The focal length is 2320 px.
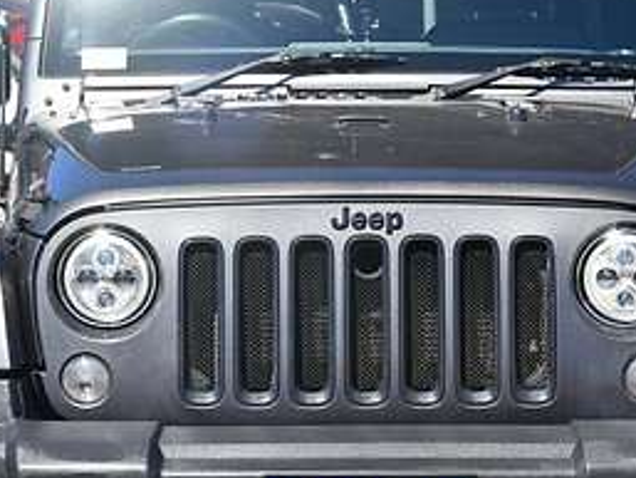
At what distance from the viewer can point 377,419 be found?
14.2 feet

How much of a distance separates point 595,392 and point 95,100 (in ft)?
5.91

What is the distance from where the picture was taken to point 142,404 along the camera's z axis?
436 cm

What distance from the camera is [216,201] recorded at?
4.35m

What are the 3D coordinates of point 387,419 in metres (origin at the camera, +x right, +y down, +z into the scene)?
(0.13, 0.34, 4.32)

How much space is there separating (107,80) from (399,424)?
1.72 m

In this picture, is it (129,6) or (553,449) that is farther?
(129,6)

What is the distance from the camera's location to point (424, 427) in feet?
14.0

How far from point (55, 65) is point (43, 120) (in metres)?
0.29

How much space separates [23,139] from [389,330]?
1.50m

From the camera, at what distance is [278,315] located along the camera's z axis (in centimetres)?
431

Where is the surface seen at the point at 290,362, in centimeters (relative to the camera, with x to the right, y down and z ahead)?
(-5, 23, 430)

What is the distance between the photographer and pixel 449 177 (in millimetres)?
4391

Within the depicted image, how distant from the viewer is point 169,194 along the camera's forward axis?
4.36m

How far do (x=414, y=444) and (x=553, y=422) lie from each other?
328 millimetres

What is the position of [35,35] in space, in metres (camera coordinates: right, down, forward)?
(-0.71, -0.51, 5.85)

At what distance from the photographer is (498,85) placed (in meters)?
5.55

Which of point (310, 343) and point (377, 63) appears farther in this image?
point (377, 63)

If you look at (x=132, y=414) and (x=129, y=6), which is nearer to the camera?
(x=132, y=414)

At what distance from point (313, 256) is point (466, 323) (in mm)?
314

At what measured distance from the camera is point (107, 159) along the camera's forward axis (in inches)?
183
